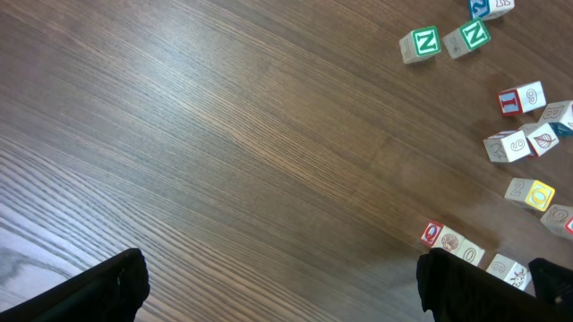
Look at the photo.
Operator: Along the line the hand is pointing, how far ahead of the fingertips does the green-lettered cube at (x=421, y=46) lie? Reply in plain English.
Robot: The approach depth from the fingertips to the green-lettered cube at (x=421, y=46) is about 275 millimetres.
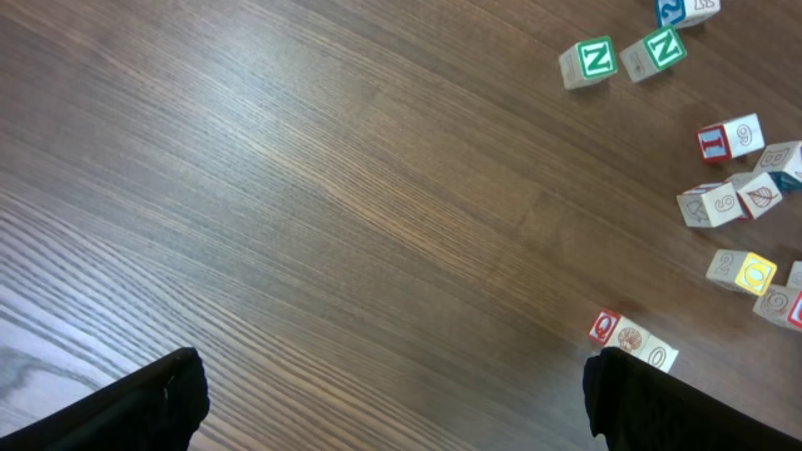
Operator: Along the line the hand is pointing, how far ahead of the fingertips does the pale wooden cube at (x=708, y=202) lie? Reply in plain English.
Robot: The approach depth from the fingertips to the pale wooden cube at (x=708, y=202) is about 238 millimetres.
